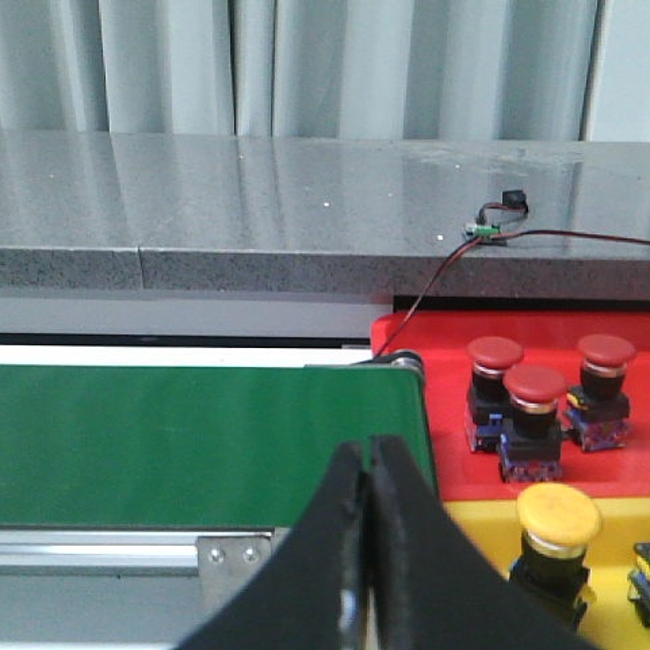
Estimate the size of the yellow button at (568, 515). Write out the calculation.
Real size ≈ 3.6 cm
Opposite edges: (519, 515), (600, 515)
Apparent size = 600 - 519 = 81 px
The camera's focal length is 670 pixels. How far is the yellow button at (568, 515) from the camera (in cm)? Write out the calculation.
Distance = focal length * real size / apparent size = 670 * 3.6 / 81 = 29.8 cm
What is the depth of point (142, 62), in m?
1.147
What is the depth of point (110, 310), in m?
0.605
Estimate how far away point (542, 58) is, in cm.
118.2
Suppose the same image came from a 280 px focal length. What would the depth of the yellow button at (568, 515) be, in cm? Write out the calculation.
Distance = focal length * real size / apparent size = 280 * 3.6 / 81 = 12.4 cm
